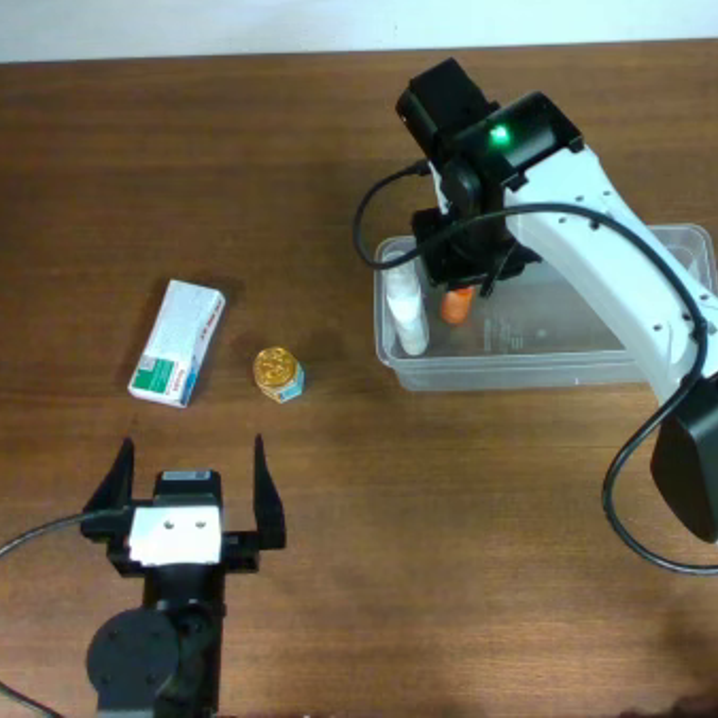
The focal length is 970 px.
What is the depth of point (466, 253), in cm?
77.8
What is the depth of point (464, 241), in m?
0.76
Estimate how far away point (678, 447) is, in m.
0.55
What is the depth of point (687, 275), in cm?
57.3
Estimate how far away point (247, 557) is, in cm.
71.7
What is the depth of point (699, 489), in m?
0.56
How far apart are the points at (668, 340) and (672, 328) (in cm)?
0.9
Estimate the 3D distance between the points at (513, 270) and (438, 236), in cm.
7.2
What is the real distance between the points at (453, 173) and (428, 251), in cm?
16.4
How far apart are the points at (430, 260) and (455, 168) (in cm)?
16.4
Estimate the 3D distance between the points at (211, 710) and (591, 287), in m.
0.39
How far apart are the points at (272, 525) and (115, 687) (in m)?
0.17
